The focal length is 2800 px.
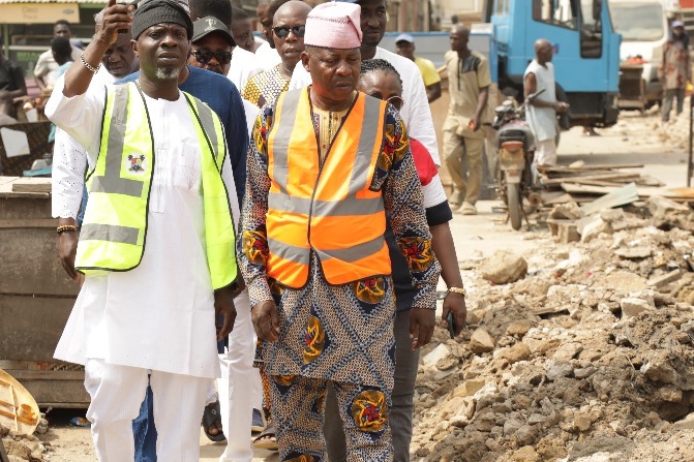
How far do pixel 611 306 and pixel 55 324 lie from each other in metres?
3.67

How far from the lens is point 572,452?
11747mm

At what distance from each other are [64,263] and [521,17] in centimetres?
3237

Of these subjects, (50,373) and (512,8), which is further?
(512,8)

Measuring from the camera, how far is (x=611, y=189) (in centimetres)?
2936

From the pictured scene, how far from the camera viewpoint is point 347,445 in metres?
10.3

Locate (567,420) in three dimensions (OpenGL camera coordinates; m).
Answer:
(1.00, -0.86, -12.79)

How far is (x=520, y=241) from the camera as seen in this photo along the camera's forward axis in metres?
26.5

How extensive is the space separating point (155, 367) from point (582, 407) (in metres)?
3.85

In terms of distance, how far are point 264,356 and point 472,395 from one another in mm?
4895

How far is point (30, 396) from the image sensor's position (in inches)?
552

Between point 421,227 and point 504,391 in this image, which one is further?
point 504,391

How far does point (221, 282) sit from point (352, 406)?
25.9 inches

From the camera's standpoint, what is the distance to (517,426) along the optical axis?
12907 millimetres

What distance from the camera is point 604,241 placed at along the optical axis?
72.5 ft

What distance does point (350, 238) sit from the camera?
30.4ft

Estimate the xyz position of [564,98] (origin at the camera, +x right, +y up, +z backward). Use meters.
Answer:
(2.66, 1.62, -34.43)

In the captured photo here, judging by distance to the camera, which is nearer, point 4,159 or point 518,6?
point 4,159

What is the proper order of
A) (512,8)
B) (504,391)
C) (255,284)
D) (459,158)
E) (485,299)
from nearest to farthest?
(255,284)
(504,391)
(485,299)
(459,158)
(512,8)

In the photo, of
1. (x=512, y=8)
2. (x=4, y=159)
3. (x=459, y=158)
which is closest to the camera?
(x=4, y=159)

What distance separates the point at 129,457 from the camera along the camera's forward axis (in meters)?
9.96

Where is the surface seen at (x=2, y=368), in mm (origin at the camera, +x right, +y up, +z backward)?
(-1807, -722, -14642)

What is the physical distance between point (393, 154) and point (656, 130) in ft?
157
